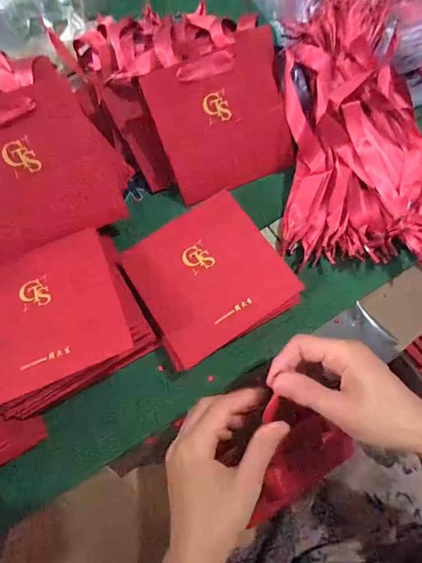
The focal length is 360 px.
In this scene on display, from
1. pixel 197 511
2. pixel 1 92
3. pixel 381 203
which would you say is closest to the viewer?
pixel 197 511

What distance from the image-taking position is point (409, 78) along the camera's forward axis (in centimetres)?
46.0

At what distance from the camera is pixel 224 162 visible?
418 mm

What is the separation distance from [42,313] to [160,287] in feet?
0.363

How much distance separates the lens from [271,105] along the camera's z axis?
1.311 ft

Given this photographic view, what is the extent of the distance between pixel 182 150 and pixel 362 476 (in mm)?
438

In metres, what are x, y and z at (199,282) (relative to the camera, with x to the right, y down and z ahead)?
(-0.012, 0.001, 0.366)

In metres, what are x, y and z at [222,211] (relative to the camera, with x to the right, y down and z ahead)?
(0.012, -0.074, 0.384)

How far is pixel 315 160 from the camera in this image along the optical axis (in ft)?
1.341

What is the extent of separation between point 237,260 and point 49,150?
21.1cm

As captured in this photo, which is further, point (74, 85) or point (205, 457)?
point (74, 85)

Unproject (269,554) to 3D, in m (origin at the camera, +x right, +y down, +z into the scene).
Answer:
(0.062, 0.290, 0.382)

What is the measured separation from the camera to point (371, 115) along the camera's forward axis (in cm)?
40.0

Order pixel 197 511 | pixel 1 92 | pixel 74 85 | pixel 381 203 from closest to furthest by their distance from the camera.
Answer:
pixel 197 511 → pixel 1 92 → pixel 381 203 → pixel 74 85

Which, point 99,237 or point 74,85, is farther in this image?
point 74,85

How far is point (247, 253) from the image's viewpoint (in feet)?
1.212

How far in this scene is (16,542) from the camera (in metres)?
0.341

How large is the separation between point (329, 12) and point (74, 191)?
1.164 ft

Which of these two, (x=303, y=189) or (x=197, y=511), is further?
(x=303, y=189)

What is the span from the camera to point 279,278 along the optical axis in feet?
1.180

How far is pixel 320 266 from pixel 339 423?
0.175m

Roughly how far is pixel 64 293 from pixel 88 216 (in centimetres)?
8.2

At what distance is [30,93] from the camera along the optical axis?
328 millimetres
